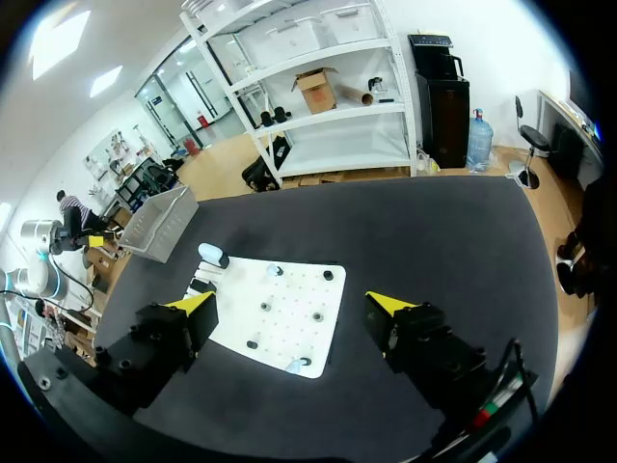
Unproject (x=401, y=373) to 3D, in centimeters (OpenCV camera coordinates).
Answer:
(11.9, 16.9, 16.2)

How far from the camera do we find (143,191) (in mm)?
2860

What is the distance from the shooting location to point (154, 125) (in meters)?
3.397

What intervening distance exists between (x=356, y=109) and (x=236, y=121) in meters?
3.283

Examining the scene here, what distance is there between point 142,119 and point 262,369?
5.138m

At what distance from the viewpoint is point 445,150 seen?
114.0 cm

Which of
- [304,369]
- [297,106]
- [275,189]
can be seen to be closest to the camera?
[304,369]

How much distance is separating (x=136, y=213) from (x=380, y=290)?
0.845 m

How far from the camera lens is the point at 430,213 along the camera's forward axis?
0.924ft

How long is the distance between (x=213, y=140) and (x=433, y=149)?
4236 mm

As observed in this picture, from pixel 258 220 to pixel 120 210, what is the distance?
11.721 feet

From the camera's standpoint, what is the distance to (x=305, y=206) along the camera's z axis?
1.317 feet

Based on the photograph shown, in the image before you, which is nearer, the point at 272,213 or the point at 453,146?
the point at 272,213

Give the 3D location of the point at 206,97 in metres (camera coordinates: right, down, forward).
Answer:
(-1.744, -2.475, 3.125)

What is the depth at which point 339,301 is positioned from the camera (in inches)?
9.86

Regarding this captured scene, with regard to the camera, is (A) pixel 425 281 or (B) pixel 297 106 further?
(B) pixel 297 106

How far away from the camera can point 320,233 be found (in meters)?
0.343

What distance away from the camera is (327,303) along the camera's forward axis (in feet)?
0.834

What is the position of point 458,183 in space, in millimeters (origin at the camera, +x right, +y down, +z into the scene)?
(307, -78, 291)

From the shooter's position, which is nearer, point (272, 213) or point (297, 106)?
point (272, 213)

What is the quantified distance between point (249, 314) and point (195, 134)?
15.731ft

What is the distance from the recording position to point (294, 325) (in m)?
0.249

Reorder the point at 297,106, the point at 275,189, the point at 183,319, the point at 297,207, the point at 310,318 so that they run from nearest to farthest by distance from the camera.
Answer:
1. the point at 183,319
2. the point at 310,318
3. the point at 297,207
4. the point at 297,106
5. the point at 275,189
